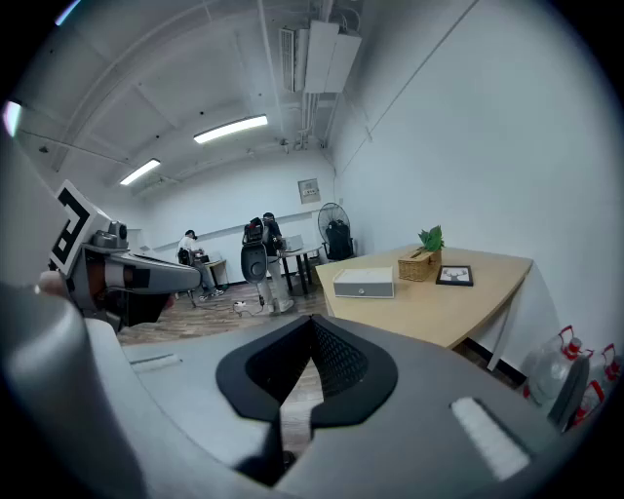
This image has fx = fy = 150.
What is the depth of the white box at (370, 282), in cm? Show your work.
True size ≈ 23.7 cm
Opposite edges: (333, 282), (393, 282)
Size in pixels = 393 - 333 = 60 px
Depth = focal length · true size / size in pixels = 150 · 23.7 / 60 = 59.2 cm
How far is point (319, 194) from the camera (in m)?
3.364
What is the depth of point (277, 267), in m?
1.840
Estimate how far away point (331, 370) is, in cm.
7.3
